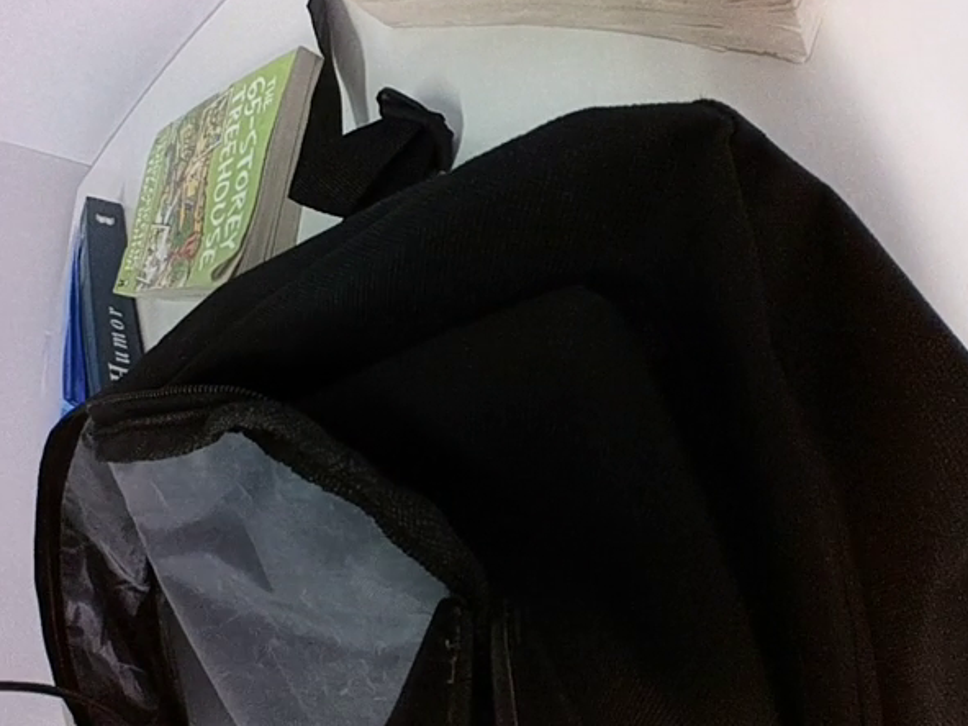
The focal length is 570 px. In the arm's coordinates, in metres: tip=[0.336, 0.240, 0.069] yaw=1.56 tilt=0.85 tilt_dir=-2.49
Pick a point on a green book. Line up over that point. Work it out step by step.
Green book: at (210, 177)
Spot straight below the gripper: (574, 582)
Gap right in the image ≈ -0.222 m
Gap up in the image ≈ 0.169 m
Image right, in the arm's axes = (cos(yaw), sin(yaw)) = (cos(1.56), sin(1.56)) = (0.011, 1.000)
Image up, in the arm's axes = (-sin(yaw), cos(yaw)) = (-1.000, 0.011)
Move = gap right * image right + gap up * image up = -0.222 * (0.011, 1.000) + 0.169 * (-1.000, 0.011) = (-0.171, -0.220) m
Target = tip + move = (0.336, 0.240) + (-0.171, -0.220) = (0.165, 0.020) m
Distance to move = sqrt((-0.171)^2 + (-0.220)^2) = 0.279 m
Lined up before moving (within 0.02 m)? 0.279 >= 0.02, so no
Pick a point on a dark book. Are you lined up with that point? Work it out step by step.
Dark book: at (105, 308)
Spot straight below the gripper: (574, 582)
Gap right in the image ≈ -0.391 m
Gap up in the image ≈ 0.117 m
Image right, in the arm's axes = (cos(yaw), sin(yaw)) = (cos(1.56), sin(1.56)) = (0.011, 1.000)
Image up, in the arm's axes = (-sin(yaw), cos(yaw)) = (-1.000, 0.011)
Move = gap right * image right + gap up * image up = -0.391 * (0.011, 1.000) + 0.117 * (-1.000, 0.011) = (-0.121, -0.390) m
Target = tip + move = (0.336, 0.240) + (-0.121, -0.390) = (0.215, -0.150) m
Distance to move = sqrt((-0.121)^2 + (-0.390)^2) = 0.408 m
Lined up (within 0.02 m)? 0.408 >= 0.02, so no
